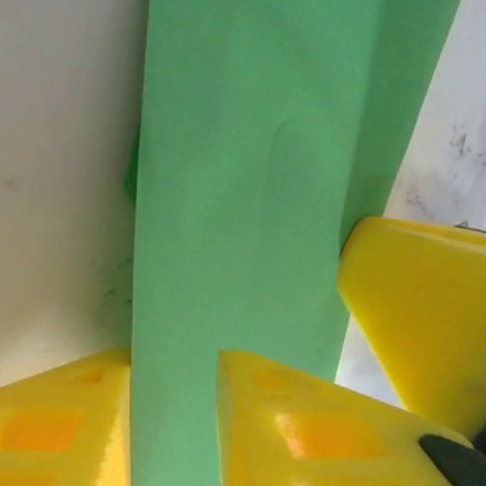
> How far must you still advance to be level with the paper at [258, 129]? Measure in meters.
0.027 meters.
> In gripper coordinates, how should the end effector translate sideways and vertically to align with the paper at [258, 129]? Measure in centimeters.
Right 1.4 centimeters, then up 3.6 centimeters.
